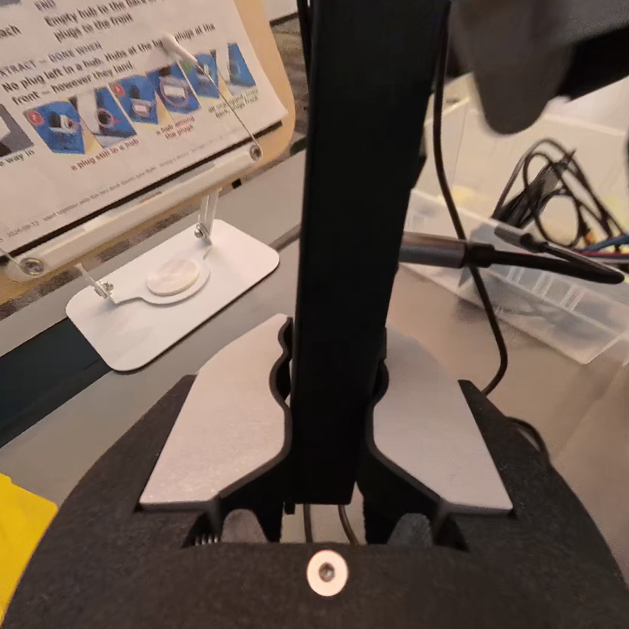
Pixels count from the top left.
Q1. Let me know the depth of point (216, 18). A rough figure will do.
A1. 29 centimeters, roughly.

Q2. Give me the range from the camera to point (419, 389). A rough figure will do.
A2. Estimated at 9 centimeters.

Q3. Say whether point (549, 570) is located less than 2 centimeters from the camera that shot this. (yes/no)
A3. no

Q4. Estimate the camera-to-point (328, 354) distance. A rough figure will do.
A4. Point (328, 354) sits about 8 centimeters away.

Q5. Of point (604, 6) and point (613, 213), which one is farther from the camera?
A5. The farther one is point (613, 213).

